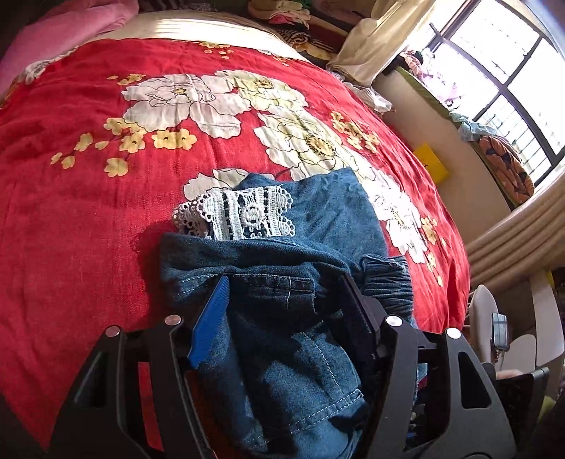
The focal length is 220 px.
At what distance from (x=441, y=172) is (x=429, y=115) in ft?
1.568

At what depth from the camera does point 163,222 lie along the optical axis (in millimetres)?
135

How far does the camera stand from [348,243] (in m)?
0.168

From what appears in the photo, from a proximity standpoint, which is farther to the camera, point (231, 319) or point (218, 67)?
point (218, 67)

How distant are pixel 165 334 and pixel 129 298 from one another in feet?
0.205

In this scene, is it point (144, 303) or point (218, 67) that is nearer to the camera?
point (144, 303)

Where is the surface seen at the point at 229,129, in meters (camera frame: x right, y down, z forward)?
(-0.056, -0.101, 0.209)

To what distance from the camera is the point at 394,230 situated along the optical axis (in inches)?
9.61

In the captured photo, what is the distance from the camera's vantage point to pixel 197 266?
0.101m

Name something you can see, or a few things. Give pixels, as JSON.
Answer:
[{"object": "red floral bedspread", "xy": [88, 212]}]

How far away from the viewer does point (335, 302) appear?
4.15 inches

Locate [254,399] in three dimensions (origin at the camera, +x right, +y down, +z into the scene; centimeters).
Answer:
(-1.4, 8.5, 8.0)

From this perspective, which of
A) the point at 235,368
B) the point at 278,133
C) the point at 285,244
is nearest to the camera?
the point at 235,368

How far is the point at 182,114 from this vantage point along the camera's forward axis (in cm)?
19.2

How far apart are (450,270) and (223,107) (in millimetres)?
411

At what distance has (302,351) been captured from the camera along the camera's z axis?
0.300ft

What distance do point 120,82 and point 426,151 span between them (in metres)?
1.590

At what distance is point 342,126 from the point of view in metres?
0.346
